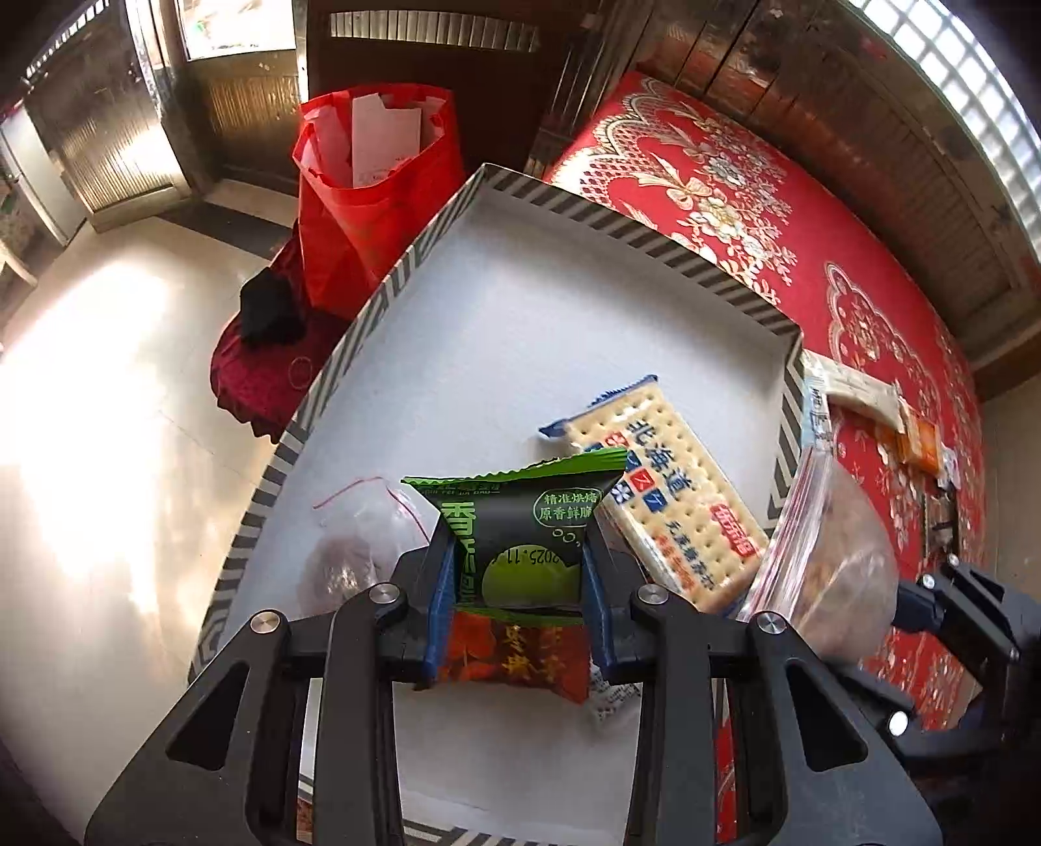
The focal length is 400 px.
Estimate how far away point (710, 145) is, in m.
0.337
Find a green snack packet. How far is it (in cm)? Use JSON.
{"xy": [518, 524], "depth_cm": 10.1}
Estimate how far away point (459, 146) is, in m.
0.475
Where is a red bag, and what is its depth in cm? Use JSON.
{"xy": [381, 218], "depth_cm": 35.0}
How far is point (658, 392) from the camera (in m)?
0.189
